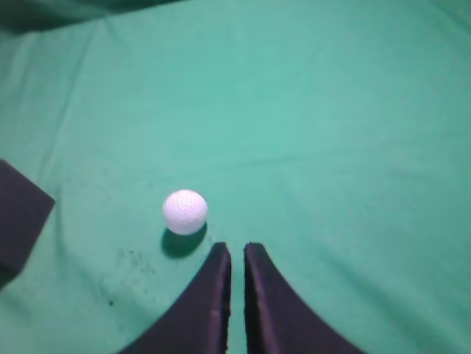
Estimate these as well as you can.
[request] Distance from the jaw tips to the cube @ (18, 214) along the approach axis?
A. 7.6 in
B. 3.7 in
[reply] A
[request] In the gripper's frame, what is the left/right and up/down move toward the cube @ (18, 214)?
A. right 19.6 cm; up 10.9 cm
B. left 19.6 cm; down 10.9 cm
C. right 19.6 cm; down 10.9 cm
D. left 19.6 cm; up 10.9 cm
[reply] B
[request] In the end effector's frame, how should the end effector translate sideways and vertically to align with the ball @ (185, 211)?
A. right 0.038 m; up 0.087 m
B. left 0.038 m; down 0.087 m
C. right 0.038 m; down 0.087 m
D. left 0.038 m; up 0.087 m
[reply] B
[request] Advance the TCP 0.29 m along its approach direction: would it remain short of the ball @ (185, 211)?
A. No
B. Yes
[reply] A
